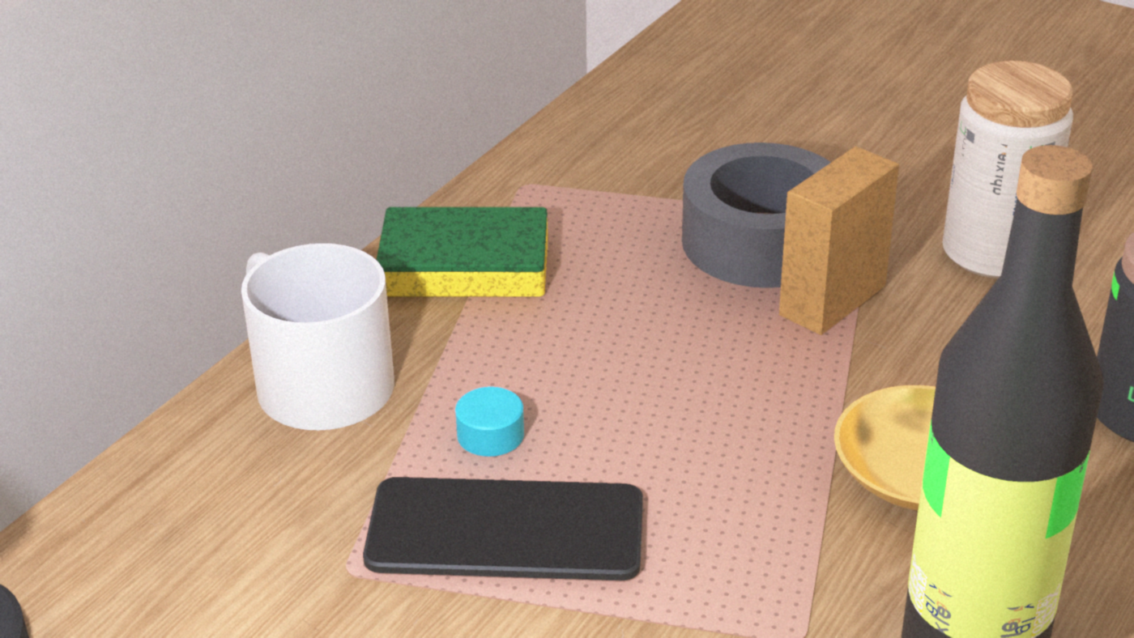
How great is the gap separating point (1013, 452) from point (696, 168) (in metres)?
0.477

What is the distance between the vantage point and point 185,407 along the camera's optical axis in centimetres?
112.5

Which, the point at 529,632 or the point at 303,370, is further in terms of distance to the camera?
the point at 303,370

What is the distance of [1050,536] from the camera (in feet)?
2.819

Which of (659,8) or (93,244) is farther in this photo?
(659,8)

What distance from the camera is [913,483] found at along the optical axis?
1.051 m

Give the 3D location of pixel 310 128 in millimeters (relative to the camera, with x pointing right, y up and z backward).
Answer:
(-222, 166, -1548)

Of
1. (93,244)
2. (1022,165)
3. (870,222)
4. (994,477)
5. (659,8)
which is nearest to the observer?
(1022,165)

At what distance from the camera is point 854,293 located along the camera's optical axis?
118.5 centimetres

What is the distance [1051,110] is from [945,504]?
38.3cm

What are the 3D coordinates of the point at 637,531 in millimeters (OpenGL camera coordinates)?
(40, -121, -1014)

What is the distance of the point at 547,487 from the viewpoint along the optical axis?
1.046 meters

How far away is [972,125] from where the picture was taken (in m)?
1.169

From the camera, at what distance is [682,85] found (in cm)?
145.1

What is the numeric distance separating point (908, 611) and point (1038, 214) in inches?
10.05

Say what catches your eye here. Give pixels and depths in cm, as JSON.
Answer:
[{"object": "jar", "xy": [993, 154], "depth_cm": 116.6}]

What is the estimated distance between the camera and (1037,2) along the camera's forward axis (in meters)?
1.561

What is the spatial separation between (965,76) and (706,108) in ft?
0.721
